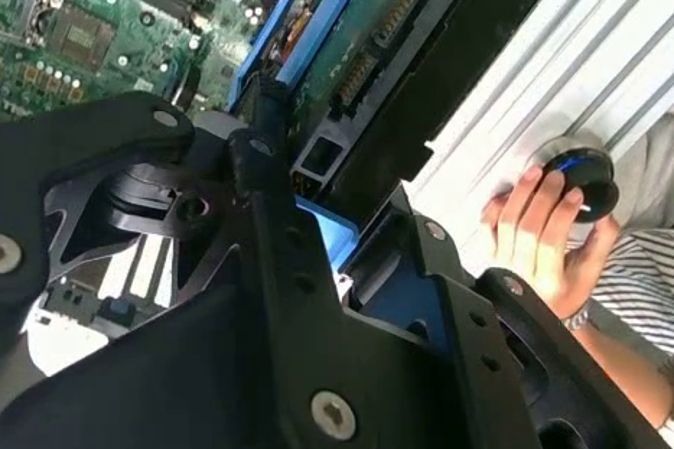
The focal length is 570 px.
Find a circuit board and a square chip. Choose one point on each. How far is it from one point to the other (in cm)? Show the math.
Circuit board: at (48, 32), depth ≈ 43.1 cm
Square chip: at (81, 35), depth ≈ 43.2 cm
Offset in the image plane ≈ 2.5 cm
Depth offset = 43.2 - 43.1 = 0.1 cm
Distance = sqrt(offset in the image plane^2 + depth offset^2) = sqrt(2.5^2 + 0.1^2) = 2.5 cm
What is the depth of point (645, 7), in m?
0.438
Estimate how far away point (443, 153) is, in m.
0.505
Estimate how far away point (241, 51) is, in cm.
44.0
